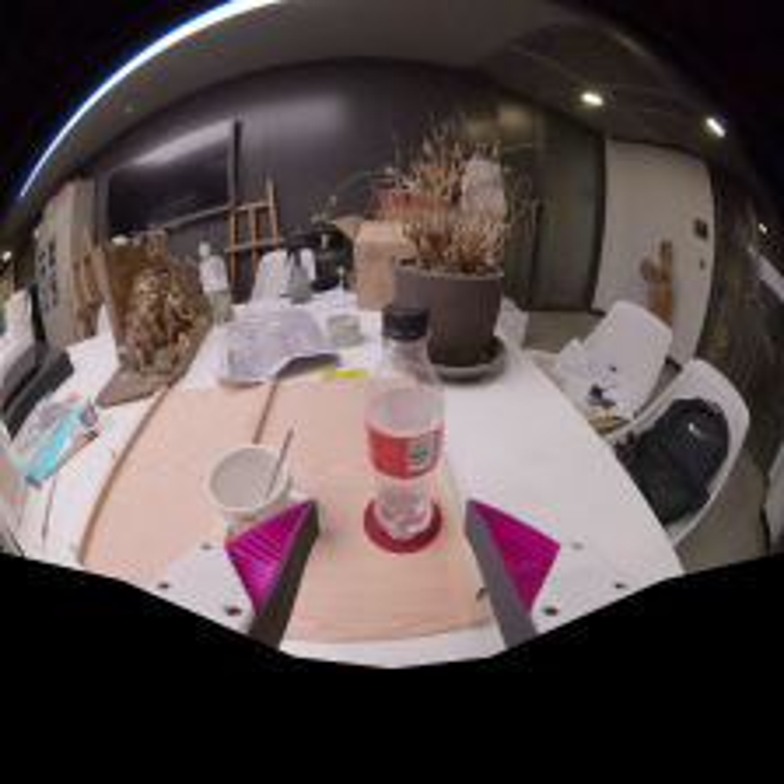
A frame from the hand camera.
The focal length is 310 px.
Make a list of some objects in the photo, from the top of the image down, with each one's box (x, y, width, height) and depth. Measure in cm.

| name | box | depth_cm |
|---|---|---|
| wooden easel | [224, 182, 60, 119] | 205.8 |
| cardboard box | [354, 220, 62, 92] | 80.3 |
| bronze statue | [98, 234, 116, 172] | 62.5 |
| plastic bottle | [287, 245, 25, 59] | 95.4 |
| white chair | [248, 248, 67, 53] | 162.2 |
| white chair | [497, 298, 31, 52] | 211.1 |
| plastic bottle | [368, 301, 76, 238] | 20.0 |
| white chair | [584, 301, 88, 112] | 99.8 |
| wooden board | [80, 378, 410, 262] | 30.0 |
| white mug | [206, 444, 102, 92] | 29.8 |
| red round coaster | [364, 500, 77, 53] | 31.2 |

